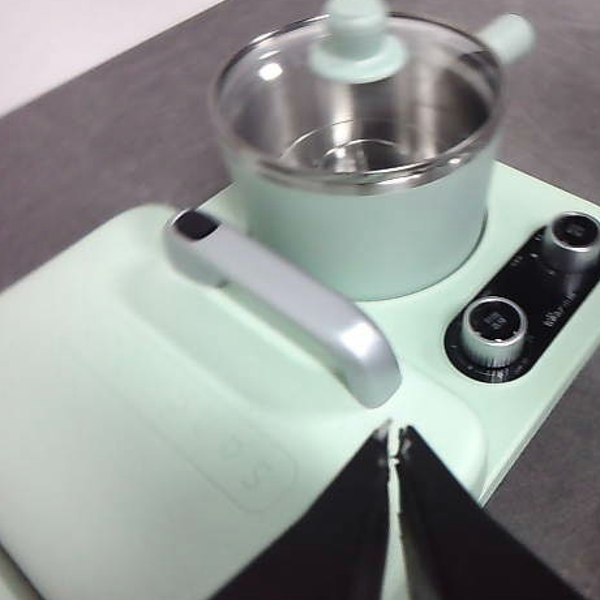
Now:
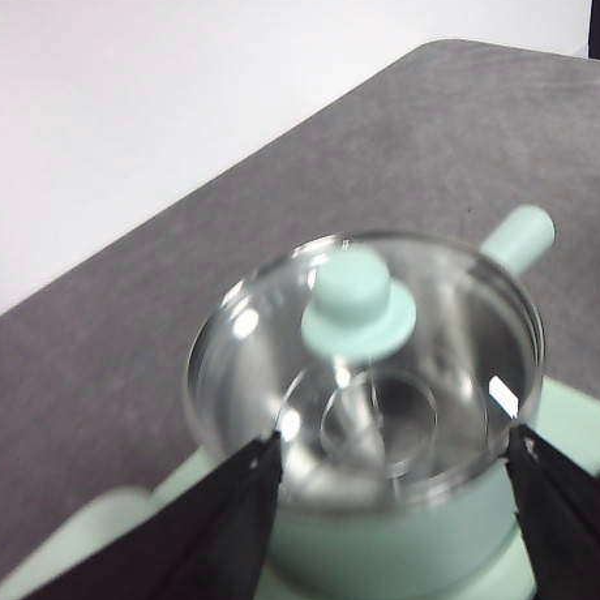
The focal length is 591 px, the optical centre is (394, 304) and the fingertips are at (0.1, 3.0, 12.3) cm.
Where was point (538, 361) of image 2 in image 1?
[494, 111]
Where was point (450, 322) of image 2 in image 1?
[431, 101]
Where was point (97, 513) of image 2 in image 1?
[131, 217]
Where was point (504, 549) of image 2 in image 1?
[459, 268]
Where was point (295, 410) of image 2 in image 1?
[300, 160]
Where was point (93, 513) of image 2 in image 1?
[127, 217]
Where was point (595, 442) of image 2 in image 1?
[537, 209]
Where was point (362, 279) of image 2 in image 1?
[362, 15]
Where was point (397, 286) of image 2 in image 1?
[389, 37]
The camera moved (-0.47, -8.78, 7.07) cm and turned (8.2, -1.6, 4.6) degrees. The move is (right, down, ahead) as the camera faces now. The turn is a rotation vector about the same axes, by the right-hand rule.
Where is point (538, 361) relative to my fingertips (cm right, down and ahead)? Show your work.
Match in image 1: (494, 111)
Lens distortion: small
With the camera's turn undone = (494, 111) rotated by (-8.2, 1.6, -4.6) degrees = (495, 193)
Parallax in y = 193 - 361 = -168 px
Pixels from centre = 193 - 304 = -111 px
Depth = (focal length * move down - pixels from centre * move ahead) / parallax = (591 * (-8.78) - (-111) * 7.07) / (-168) = (-5188.98 - (-784.77)) / (-168) = -4404.21 / (-168) = 26.2 cm
Right of the camera = (x - centre x) * depth / focal length = (538 - 394) * 26.2 / 591 = 6.4 cm
Down from the camera = (y - centre y) * depth / focal length = (361 - 304) * 26.2 / 591 = 2.5 cm
From the fingertips = (right, down, depth) - fingertips = (6.4, 2.5, 26.2) - (0.1, 3.0, 12.3) = (6.3, -0.5, 13.9) cm
Between the fingers? no
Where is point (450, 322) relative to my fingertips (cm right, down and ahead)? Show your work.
Match in image 1: (431, 101)
Lens distortion: small
With the camera's turn undone = (431, 101) rotated by (-8.2, 1.6, -4.6) degrees = (433, 189)
Parallax in y = 189 - 322 = -133 px
Pixels from centre = 189 - 304 = -115 px
Depth = (focal length * move down - pixels from centre * move ahead) / parallax = (591 * (-8.78) - (-115) * 7.07) / (-133) = (-5188.98 - (-813.05)) / (-133) = -4375.93 / (-133) = 32.9 cm
Right of the camera = (x - centre x) * depth / focal length = (450 - 394) * 32.9 / 591 = 3.1 cm
Down from the camera = (y - centre y) * depth / focal length = (322 - 304) * 32.9 / 591 = 1.0 cm
From the fingertips = (right, down, depth) - fingertips = (3.1, 1.0, 32.9) - (0.1, 3.0, 12.3) = (3.0, -2.0, 20.6) cm
Between the fingers? no
